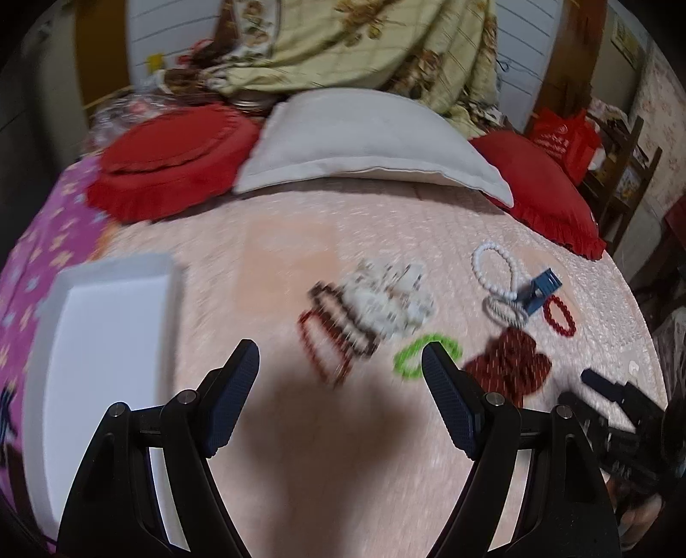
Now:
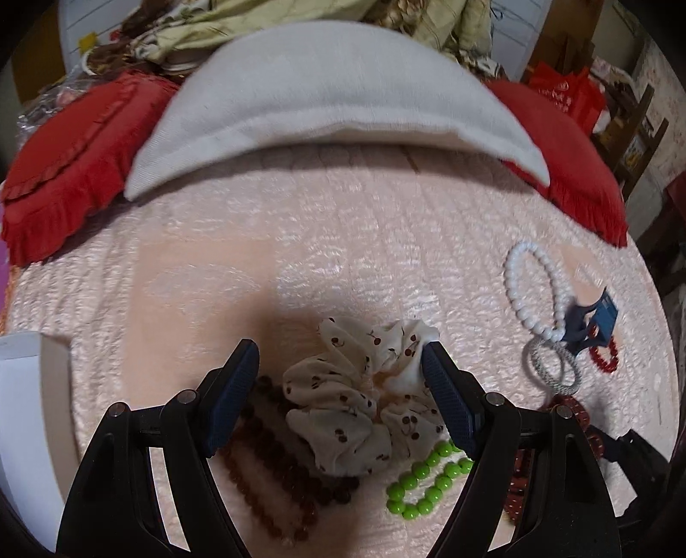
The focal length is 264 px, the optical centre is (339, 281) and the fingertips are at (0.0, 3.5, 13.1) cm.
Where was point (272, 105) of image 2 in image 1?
[336, 151]
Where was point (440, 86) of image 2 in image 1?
[436, 145]
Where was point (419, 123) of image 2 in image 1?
[420, 168]
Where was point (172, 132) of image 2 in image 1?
[275, 157]
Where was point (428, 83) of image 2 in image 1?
[428, 143]
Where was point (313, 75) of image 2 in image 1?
[360, 134]
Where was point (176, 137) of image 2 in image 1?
[277, 161]
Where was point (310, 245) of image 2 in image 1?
[355, 231]
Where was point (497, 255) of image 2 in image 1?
[468, 248]
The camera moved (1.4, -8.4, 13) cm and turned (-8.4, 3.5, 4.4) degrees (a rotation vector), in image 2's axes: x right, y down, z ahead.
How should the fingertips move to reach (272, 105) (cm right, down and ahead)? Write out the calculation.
In image 1: (336, 151)
Lens distortion: too large to triangulate
Depth ≈ 16.3 cm
Right of the camera ≈ -5.1 cm
Down from the camera ≈ -13.3 cm
From the fingertips = (right, down, depth) - fingertips = (-5.1, -13.3, 16.3) - (0.0, 3.5, 13.1) = (-5.1, -16.8, 3.2) cm
Would the fingertips close on that exact spot? no
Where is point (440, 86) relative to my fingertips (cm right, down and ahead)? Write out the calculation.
In image 1: (436, 145)
Lens distortion: too large to triangulate
Depth ≈ 17.0 cm
Right of the camera ≈ 8.7 cm
Down from the camera ≈ -16.8 cm
From the fingertips = (right, down, depth) - fingertips = (8.7, -16.8, 17.0) - (0.0, 3.5, 13.1) = (8.7, -20.3, 3.9) cm
Would the fingertips close on that exact spot? no
